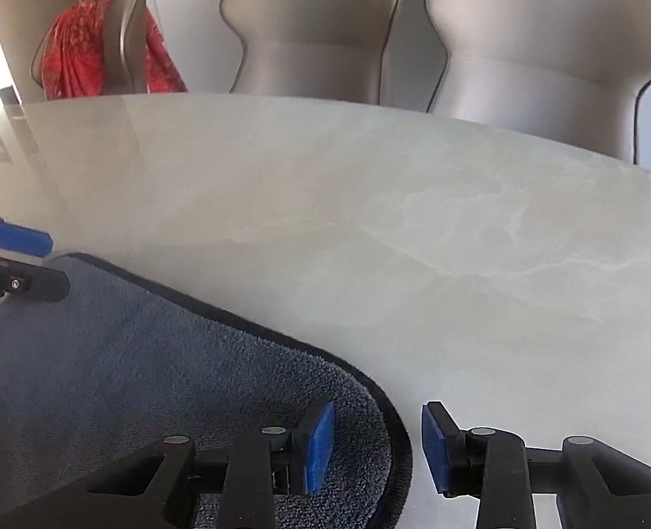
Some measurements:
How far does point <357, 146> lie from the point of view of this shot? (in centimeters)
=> about 29.7 centimeters
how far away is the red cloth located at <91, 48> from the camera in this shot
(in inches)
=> about 36.8 inches
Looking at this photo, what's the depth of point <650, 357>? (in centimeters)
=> about 14.9 centimeters
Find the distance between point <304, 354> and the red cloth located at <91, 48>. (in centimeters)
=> about 115.7 centimeters
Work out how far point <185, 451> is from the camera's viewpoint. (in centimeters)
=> about 8.3 centimeters
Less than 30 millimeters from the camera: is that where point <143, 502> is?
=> no
